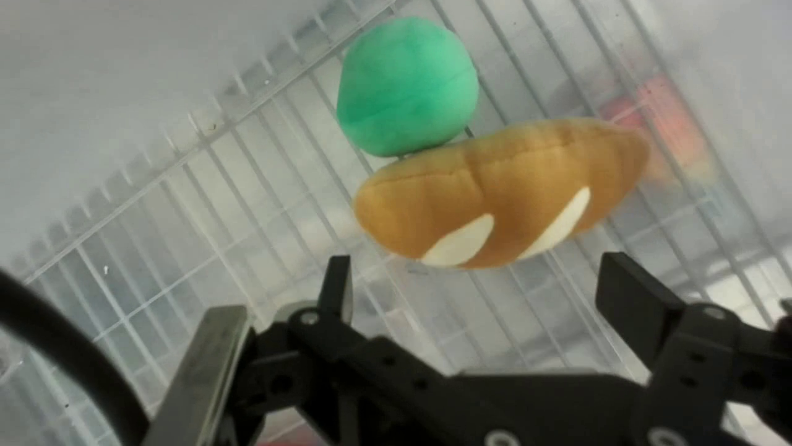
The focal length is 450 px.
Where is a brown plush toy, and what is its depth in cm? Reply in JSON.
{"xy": [503, 191], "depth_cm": 19.7}
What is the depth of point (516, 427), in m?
0.072
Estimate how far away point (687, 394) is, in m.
0.080
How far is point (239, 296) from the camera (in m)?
0.302
